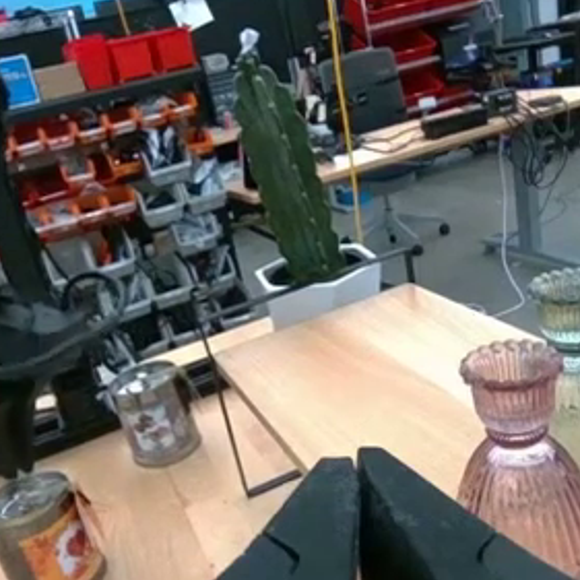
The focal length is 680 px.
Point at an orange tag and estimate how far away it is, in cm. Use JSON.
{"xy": [60, 552], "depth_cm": 52.5}
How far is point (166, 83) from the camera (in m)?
2.19
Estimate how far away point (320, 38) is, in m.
4.78
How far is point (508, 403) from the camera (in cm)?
25.4
